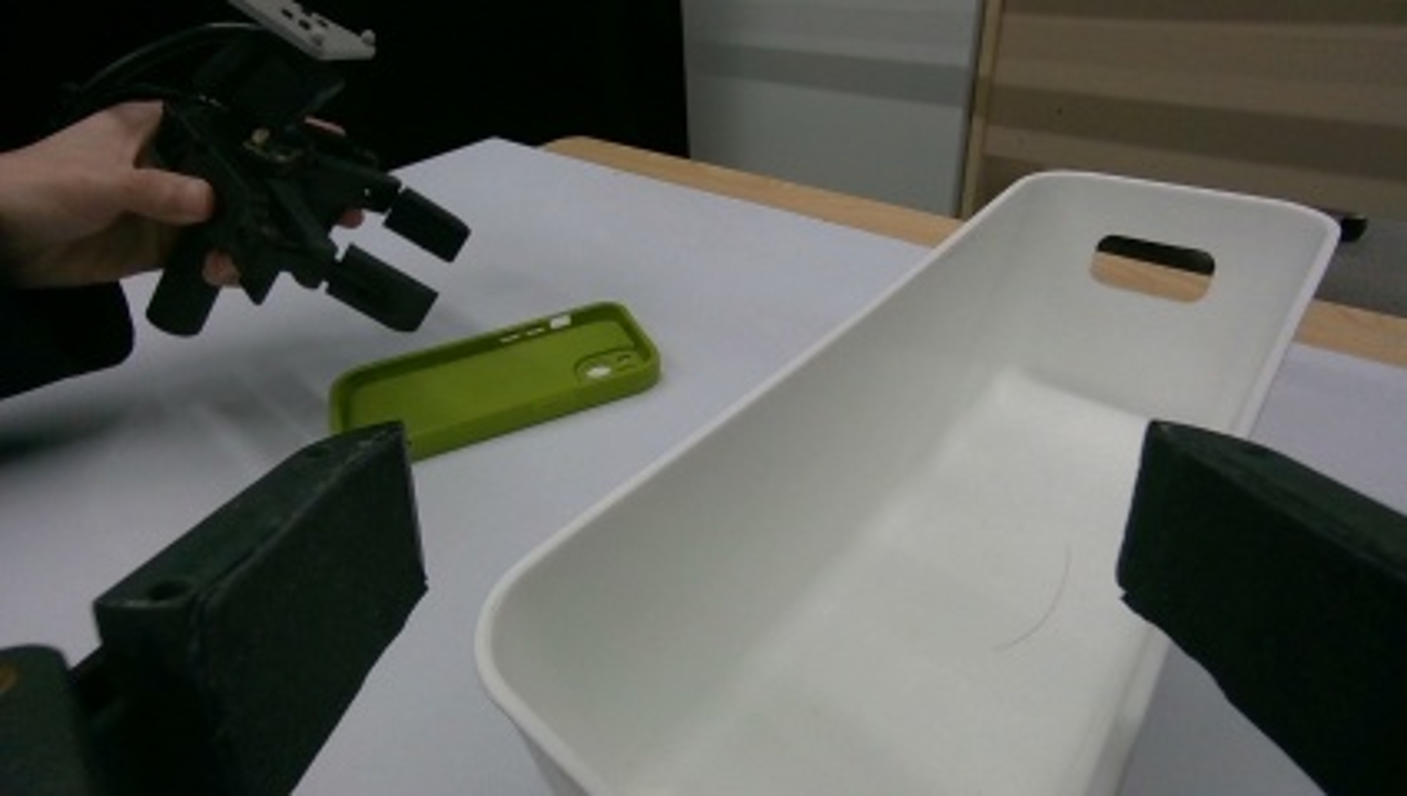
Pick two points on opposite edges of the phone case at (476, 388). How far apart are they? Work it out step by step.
Actual size ≈ 15.4 cm
Endpoints: (334, 427), (652, 342)
Apparent size = √((652 - 334)² + (427 - 342)²) = 329 px
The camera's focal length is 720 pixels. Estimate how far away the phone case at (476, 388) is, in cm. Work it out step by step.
Depth = focal length · actual size / apparent size = 720 · 15.4 / 329 = 33.7 cm
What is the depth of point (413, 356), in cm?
36.9
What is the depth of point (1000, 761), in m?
0.19
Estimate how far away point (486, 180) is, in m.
0.62
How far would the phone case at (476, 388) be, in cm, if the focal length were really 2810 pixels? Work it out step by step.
Depth = focal length · actual size / apparent size = 2810 · 15.4 / 329 = 131.5 cm
